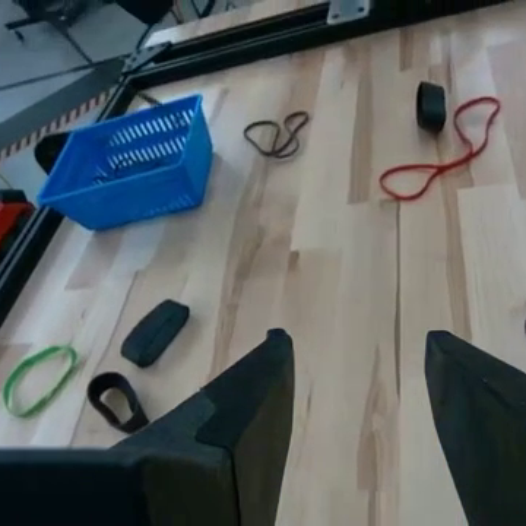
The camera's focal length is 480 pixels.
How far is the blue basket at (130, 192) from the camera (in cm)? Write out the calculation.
Actual size ≈ 16.1 cm
Edge pixels: (42, 188), (211, 147)
Size in the image = sqrt((211 - 42)^2 + (188 - 147)^2) = 174 px
Depth = focal length * actual size / size in the image = 480 * 16.1 / 174 = 44.4 cm
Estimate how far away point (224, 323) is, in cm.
35.2
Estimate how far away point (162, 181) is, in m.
0.414
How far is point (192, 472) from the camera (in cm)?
4.5
